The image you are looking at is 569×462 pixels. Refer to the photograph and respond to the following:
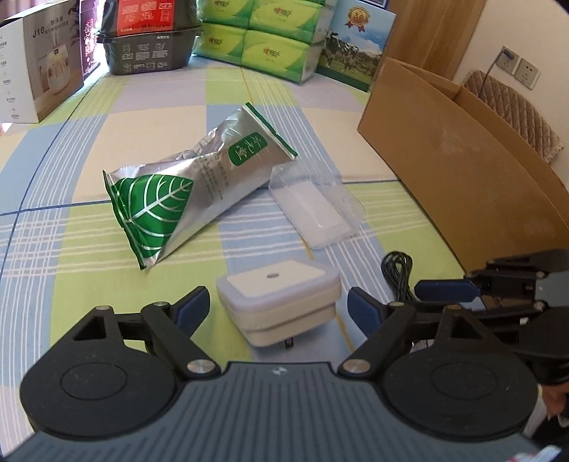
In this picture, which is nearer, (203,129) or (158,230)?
(158,230)

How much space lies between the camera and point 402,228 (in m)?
0.264

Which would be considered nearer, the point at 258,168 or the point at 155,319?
the point at 155,319

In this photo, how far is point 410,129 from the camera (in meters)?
0.281

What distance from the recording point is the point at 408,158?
0.971 ft

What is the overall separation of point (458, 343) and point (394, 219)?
22.6cm

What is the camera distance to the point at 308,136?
13.24 inches

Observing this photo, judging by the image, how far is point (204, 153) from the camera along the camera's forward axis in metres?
0.209

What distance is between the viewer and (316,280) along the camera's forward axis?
0.128 metres

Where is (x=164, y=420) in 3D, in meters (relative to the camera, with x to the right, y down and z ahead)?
(-0.024, 0.040, 0.040)

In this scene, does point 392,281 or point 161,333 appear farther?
point 392,281

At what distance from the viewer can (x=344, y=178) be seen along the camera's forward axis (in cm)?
29.4

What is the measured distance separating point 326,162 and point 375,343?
0.866ft

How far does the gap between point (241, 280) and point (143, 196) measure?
0.104m

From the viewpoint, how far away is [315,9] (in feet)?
1.095

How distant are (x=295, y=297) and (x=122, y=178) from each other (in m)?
0.157

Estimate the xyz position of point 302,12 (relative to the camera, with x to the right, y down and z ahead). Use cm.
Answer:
(4.0, -36.8, 34.5)

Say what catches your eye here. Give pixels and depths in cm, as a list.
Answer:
- stacked boxes (149, 46): 34.5 cm
- silver foil pouch (198, 199): 19.8 cm
- checked tablecloth (106, 142): 25.7 cm
